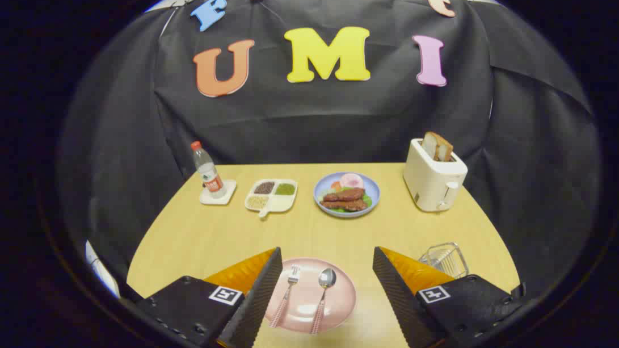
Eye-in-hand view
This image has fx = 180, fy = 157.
If I'm looking through this camera, how far away is the point at (321, 259)? Answer in cm.

35.7 cm.

If I'm looking through this camera, how far away is the point at (395, 55)? Answer in cm.

55.2 cm.

If I'm looking through this camera, how far away is the point at (374, 177)? Answer in cm.

58.7 cm.

